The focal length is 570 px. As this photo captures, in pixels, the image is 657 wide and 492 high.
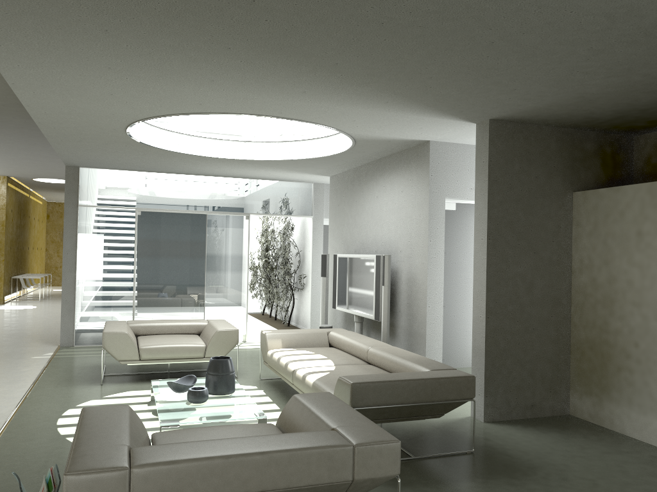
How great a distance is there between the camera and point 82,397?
18.3 feet

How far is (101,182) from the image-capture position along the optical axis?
8.67 meters

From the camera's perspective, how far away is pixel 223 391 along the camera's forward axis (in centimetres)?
496

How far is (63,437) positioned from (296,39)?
11.2ft

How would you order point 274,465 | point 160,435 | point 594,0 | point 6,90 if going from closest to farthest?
point 274,465 < point 594,0 < point 160,435 < point 6,90

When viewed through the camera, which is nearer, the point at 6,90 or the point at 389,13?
the point at 389,13

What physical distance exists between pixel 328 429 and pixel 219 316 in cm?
654

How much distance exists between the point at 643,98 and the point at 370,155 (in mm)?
3289

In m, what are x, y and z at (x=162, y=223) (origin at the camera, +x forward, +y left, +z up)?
(8.92, 2.61, 0.36)

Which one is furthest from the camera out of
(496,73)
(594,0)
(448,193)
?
(448,193)

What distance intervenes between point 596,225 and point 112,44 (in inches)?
165

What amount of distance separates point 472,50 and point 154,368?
5449 mm

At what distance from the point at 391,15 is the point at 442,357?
4.23 m

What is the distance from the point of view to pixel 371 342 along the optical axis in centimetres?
570

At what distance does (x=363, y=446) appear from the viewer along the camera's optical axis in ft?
8.69

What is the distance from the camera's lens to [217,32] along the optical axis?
3225 millimetres

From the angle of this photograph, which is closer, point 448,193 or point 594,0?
point 594,0

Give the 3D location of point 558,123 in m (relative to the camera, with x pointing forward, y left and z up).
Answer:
(5.18, -2.09, 1.12)

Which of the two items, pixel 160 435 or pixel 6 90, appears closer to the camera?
pixel 160 435

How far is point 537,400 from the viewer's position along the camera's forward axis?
5.23m

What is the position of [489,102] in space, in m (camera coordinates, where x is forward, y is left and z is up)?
(4.53, -1.28, 1.15)

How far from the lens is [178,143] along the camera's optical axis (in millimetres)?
7064

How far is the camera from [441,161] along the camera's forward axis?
6107 millimetres
